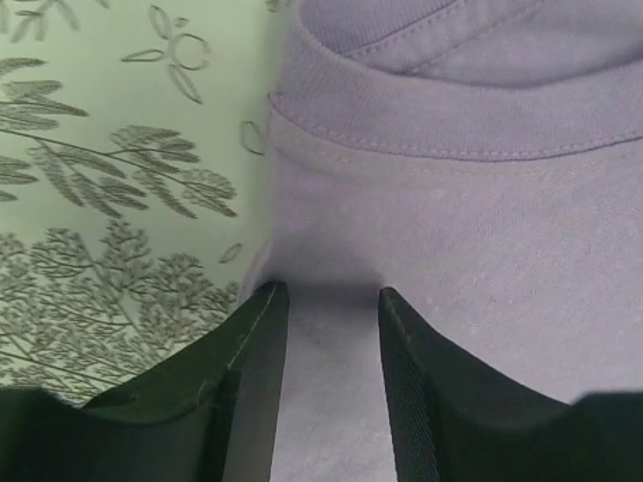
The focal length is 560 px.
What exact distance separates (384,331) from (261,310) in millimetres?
27

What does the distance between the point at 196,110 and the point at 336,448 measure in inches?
4.47

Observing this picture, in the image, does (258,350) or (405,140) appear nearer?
(258,350)

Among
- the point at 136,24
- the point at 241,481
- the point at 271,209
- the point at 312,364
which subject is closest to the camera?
the point at 241,481

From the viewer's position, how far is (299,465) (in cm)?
18.0

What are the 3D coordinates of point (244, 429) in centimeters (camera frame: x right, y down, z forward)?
(-1.2, 2.9, 8.7)

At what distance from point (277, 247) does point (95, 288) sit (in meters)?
0.05

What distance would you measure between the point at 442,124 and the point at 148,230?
0.08 metres

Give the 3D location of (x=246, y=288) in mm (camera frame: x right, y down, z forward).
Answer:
(-20, 13, 151)

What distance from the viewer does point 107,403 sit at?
72 mm

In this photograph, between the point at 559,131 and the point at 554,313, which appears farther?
the point at 554,313

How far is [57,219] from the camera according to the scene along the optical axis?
14.0 cm

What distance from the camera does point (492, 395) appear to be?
7.6cm

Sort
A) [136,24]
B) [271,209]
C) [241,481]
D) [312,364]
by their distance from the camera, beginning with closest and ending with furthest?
[241,481] < [136,24] < [271,209] < [312,364]

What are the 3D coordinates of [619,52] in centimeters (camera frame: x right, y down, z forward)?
(7.0, -4.4, 12.7)

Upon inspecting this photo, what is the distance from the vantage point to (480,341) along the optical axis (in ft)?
0.53

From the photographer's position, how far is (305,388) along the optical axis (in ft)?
0.55

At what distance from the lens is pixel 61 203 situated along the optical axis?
0.14 metres

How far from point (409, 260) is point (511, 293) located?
0.03 metres

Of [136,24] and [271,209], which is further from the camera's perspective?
[271,209]

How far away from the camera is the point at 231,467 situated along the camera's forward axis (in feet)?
0.26

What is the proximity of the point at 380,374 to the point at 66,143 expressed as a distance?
10.6cm

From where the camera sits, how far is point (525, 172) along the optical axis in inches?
5.47
